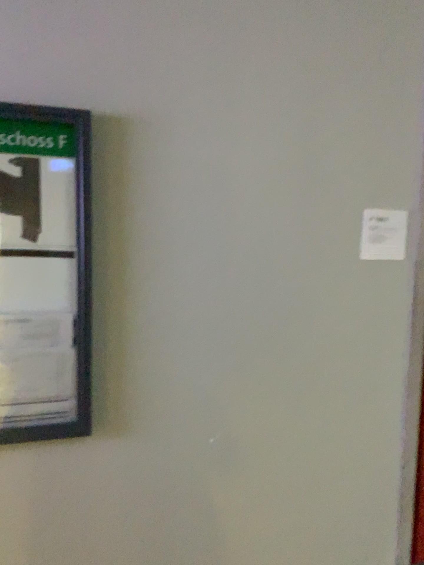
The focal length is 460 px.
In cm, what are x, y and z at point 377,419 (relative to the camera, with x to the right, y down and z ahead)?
(74, 64, 206)

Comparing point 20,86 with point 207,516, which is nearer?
point 20,86

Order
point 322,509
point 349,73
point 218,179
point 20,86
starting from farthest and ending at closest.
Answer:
point 322,509 → point 349,73 → point 218,179 → point 20,86

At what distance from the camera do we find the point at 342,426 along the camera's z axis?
2.01 metres

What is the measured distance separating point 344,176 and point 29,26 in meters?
1.29

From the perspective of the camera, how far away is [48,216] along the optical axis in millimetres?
1592

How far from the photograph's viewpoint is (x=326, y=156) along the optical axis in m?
1.88

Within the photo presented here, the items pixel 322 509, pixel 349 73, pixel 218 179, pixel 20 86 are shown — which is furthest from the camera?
pixel 322 509

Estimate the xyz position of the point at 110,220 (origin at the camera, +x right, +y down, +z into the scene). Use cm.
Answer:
(-36, -20, 166)

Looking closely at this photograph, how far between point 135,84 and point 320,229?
0.91m

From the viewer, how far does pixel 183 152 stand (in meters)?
1.71

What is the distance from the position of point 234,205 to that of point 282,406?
2.80 ft

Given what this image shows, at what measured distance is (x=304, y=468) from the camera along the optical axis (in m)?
1.98

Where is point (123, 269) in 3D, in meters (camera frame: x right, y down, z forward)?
(-0.32, -0.03, 1.69)

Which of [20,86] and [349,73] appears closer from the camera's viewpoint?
[20,86]

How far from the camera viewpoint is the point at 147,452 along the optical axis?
177 cm

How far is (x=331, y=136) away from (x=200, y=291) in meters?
0.82

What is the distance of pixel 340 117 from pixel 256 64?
0.41 meters

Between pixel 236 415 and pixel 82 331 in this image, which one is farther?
pixel 236 415

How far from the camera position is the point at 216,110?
68.1 inches

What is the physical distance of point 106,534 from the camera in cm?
175

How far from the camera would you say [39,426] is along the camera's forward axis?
161 cm

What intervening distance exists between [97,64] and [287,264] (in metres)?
1.02
